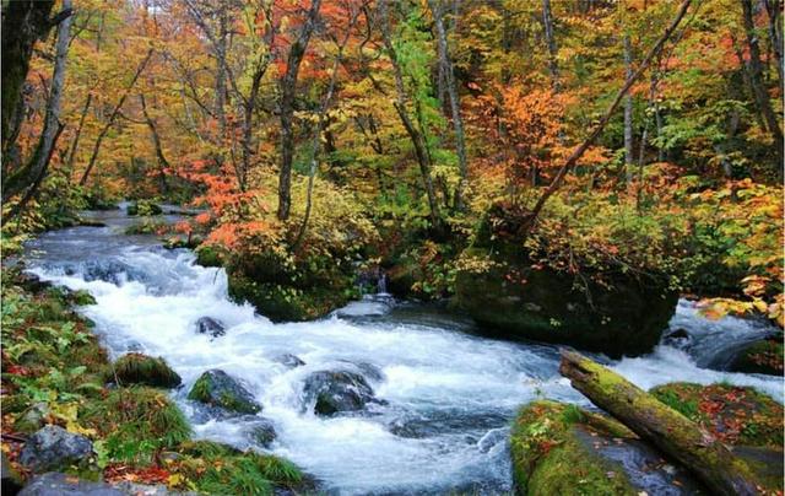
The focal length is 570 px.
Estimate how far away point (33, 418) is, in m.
5.05
